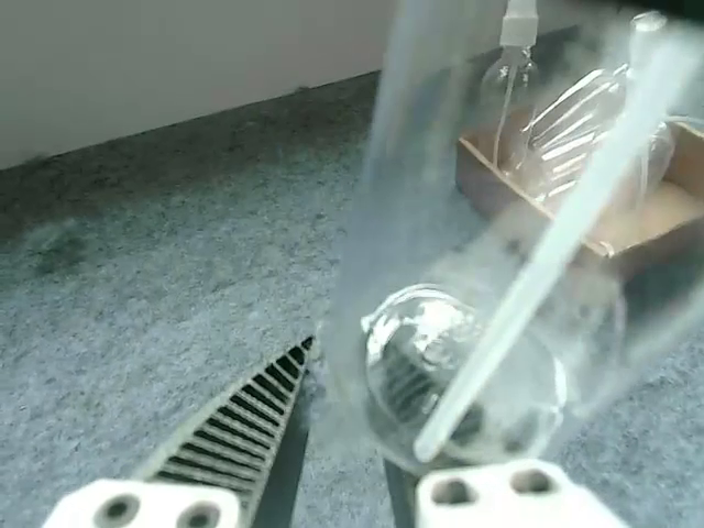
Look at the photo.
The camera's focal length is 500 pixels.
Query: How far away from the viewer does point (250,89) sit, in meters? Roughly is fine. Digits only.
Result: 0.46
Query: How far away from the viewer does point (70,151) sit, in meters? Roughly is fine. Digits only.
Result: 0.44
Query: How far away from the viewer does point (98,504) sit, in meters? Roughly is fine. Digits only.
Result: 0.07
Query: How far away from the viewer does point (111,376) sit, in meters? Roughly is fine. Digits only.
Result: 0.27
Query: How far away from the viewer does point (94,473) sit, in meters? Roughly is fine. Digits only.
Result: 0.23
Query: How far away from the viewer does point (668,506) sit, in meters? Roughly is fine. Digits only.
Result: 0.21
